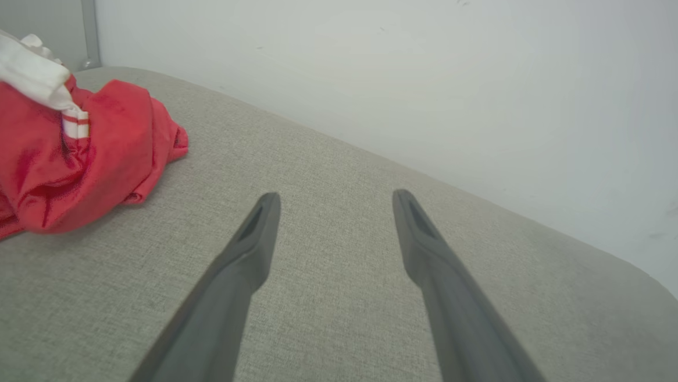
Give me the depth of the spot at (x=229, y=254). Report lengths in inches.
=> 3.1 inches.
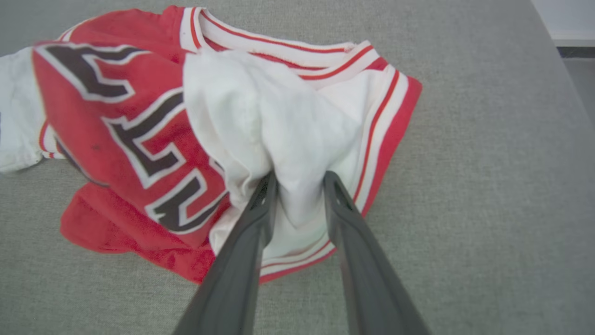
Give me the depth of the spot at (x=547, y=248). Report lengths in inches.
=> 5.7 inches.
